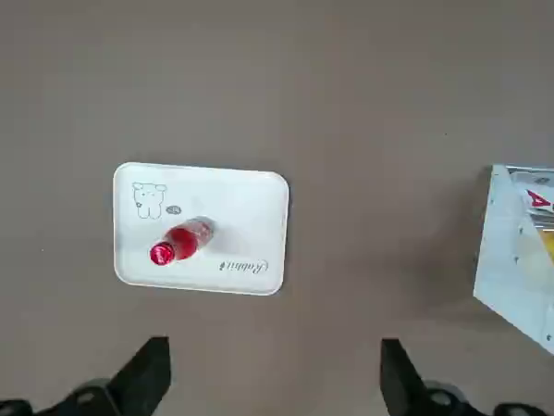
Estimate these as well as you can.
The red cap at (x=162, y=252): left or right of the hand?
left
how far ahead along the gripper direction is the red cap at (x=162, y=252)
0.303 m
